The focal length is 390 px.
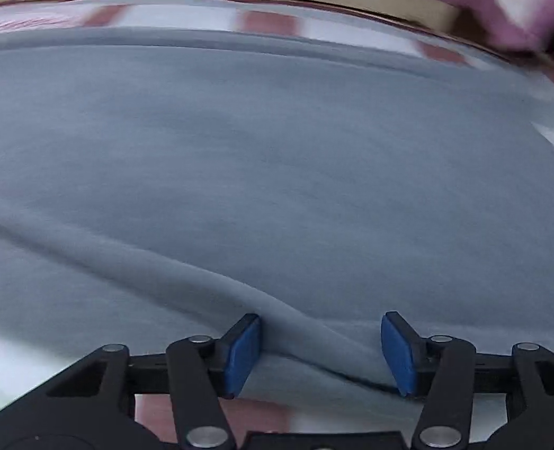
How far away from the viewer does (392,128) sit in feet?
0.827

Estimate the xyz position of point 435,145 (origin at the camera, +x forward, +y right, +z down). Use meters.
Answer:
(0.247, 0.105, -0.054)

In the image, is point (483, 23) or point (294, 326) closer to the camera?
point (294, 326)

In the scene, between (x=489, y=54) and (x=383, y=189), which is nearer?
(x=383, y=189)

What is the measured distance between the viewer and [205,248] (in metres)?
0.178

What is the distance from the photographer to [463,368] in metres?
0.075

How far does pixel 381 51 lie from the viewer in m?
0.348

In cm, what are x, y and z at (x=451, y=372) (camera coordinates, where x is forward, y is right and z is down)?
(7.5, 3.7, 3.2)

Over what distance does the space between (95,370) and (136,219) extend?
108 mm

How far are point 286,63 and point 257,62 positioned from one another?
2.5 cm

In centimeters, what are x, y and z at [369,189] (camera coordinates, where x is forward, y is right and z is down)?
(21.3, 5.1, -2.0)

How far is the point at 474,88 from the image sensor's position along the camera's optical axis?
34.7cm

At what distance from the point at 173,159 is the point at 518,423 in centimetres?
19.7

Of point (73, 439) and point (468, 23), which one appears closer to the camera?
point (73, 439)

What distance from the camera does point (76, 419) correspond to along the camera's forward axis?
58mm

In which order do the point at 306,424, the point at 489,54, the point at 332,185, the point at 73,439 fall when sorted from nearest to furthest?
the point at 73,439 → the point at 306,424 → the point at 332,185 → the point at 489,54

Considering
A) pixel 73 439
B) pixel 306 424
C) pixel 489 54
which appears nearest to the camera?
pixel 73 439

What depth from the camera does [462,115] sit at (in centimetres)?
30.4

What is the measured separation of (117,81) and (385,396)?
265mm

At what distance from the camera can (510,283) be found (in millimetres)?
187

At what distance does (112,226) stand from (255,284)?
0.073 meters

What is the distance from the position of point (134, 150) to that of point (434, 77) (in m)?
0.283

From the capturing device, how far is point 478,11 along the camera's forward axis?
0.426m
